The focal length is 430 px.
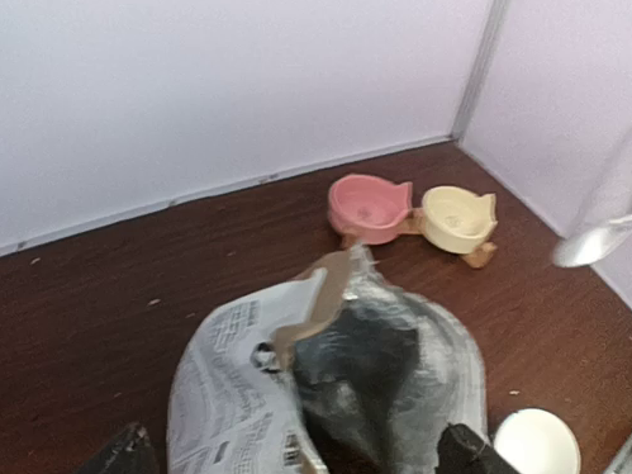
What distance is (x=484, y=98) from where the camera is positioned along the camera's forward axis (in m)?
0.920

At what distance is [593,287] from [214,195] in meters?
0.715

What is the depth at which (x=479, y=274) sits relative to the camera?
0.668 meters

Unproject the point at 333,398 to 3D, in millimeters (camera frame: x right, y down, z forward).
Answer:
(17, 146, 368)

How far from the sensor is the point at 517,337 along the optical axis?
585 mm

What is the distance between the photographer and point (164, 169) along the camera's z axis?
66.0 cm

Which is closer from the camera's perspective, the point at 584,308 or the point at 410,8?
the point at 584,308

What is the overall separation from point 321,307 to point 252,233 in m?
0.425

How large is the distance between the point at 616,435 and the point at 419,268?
411 mm

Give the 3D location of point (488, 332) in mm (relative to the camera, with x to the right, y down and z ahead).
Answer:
(255, 141, 585)

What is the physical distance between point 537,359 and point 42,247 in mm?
773

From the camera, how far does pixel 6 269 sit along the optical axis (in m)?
0.527

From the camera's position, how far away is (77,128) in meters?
0.532

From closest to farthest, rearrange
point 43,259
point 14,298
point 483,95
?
point 14,298 < point 43,259 < point 483,95

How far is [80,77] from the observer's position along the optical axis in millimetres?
486

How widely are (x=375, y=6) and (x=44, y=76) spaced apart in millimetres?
536

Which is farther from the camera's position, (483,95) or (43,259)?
(483,95)

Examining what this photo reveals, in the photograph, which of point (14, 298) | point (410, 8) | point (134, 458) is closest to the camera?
point (134, 458)

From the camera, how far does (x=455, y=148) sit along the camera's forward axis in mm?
949

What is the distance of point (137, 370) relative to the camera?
468mm

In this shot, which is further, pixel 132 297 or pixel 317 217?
pixel 317 217

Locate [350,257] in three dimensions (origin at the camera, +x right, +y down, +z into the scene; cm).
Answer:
(2.1, 1.3, 26.6)

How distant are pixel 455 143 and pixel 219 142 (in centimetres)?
57.1
